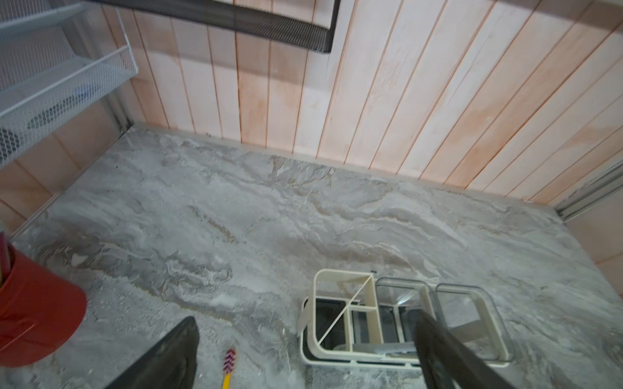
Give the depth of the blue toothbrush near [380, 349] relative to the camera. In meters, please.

Approx. 0.218 m.

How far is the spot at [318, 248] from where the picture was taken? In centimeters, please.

Approx. 39.7 cm.

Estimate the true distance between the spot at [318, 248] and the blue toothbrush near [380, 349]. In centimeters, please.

Approx. 19.5 cm.

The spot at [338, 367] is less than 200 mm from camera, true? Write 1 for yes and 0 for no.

0

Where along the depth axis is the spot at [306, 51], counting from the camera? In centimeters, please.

Approx. 40.2 cm.

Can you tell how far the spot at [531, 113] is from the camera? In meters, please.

Approx. 0.442 m.

